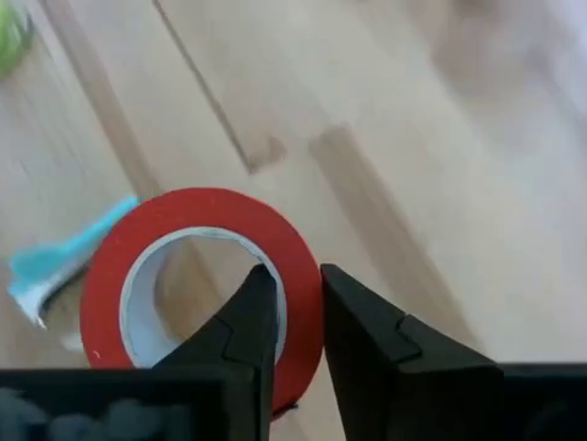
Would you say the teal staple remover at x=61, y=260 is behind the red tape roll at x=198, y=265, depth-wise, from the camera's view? nope
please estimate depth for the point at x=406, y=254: 15.6 cm
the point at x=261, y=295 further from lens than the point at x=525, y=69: nope
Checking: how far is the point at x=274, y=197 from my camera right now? 15.7 cm
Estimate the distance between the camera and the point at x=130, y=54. 16.4 cm
